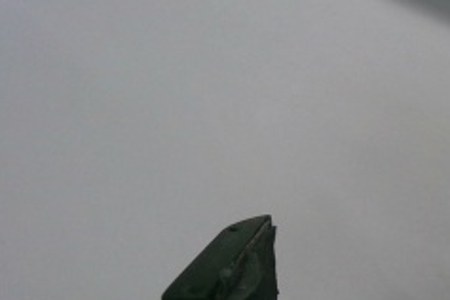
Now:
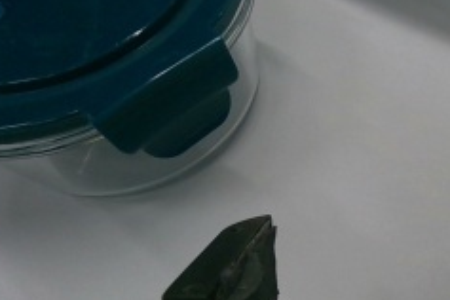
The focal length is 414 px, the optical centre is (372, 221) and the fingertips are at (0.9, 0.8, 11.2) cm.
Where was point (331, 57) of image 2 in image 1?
[352, 51]
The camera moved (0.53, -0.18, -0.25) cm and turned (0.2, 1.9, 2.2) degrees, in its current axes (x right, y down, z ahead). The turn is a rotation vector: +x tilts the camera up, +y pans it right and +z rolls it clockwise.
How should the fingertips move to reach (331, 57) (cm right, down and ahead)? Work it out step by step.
Match in image 1: (352, 51)
Lens distortion: small
Corrected for the turn = (352, 51) rotated by (-0.2, -1.9, -2.2) degrees = (332, 53)
Disparity in y = 53 - 57 = -4 px, too small to triangulate
Estimated depth ≈ 22.9 cm
Right of the camera = (x - centre x) * depth / focal length = (331 - 372) * 22.9 / 414 = -2.3 cm
Down from the camera = (y - centre y) * depth / focal length = (57 - 221) * 22.9 / 414 = -9.1 cm
From the fingertips = (right, down, depth) - fingertips = (-2.3, -9.1, 22.9) - (0.9, 0.8, 11.2) = (-3.2, -9.9, 11.7) cm
Between the fingers? no
